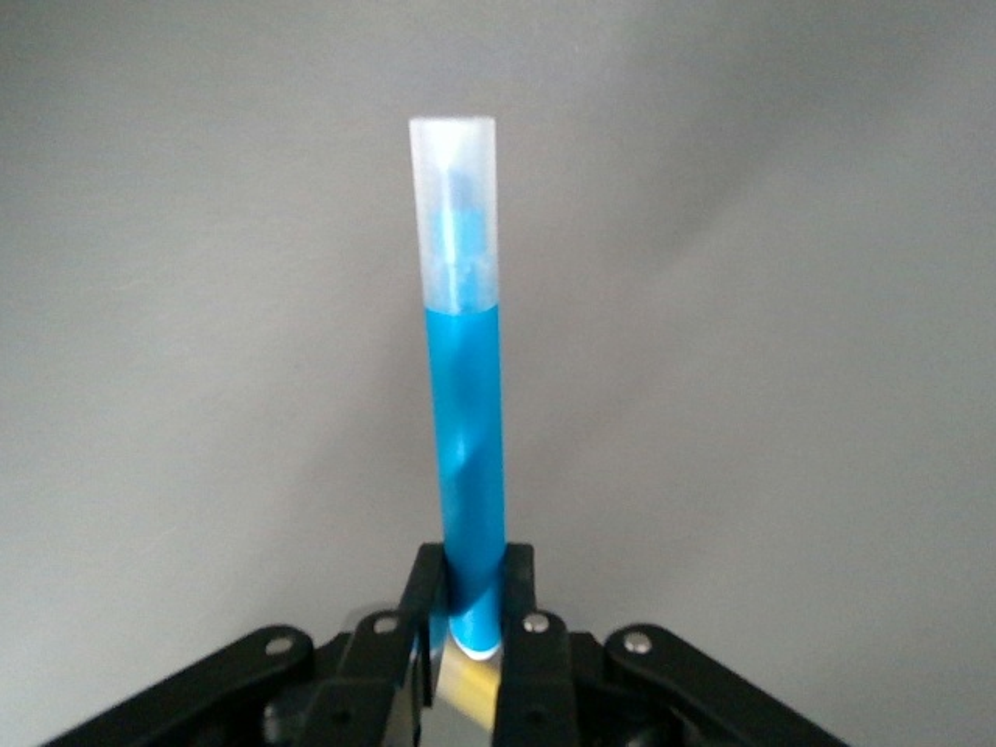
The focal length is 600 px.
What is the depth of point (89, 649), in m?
0.392
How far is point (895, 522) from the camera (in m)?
0.376
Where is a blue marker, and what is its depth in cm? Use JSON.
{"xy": [452, 148], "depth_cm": 9.6}
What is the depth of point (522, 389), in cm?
31.3
